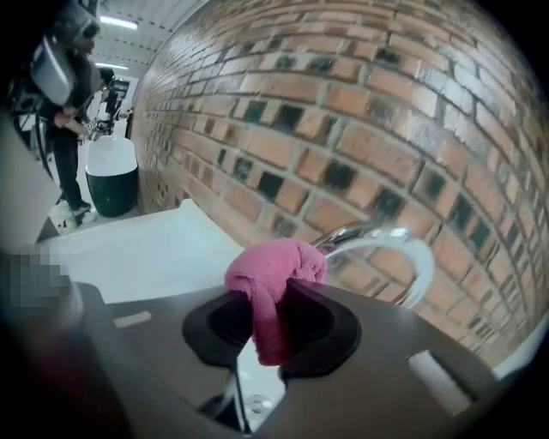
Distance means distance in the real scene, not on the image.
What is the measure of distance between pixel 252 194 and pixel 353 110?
22.1cm

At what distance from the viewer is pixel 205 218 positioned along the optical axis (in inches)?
13.34

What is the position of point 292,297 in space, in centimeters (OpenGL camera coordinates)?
(1.3, -6.0, -8.7)

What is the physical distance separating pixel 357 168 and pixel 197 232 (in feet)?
1.191

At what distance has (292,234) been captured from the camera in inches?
8.87

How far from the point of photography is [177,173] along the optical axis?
1.311 feet

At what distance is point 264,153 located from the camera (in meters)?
0.219

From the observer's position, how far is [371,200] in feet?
0.504

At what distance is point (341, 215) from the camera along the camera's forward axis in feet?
0.587

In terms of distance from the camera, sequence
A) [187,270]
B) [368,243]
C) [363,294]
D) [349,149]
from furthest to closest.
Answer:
[187,270] > [363,294] > [349,149] > [368,243]

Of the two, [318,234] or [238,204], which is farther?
[238,204]

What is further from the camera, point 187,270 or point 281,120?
point 187,270

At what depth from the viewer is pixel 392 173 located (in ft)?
0.435

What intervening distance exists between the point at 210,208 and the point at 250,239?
0.150 meters

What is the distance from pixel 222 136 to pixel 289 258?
11.89 inches

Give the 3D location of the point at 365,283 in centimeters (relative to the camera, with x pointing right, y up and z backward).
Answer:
(15.2, -11.2, -17.7)

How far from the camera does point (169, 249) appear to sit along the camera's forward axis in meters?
0.255
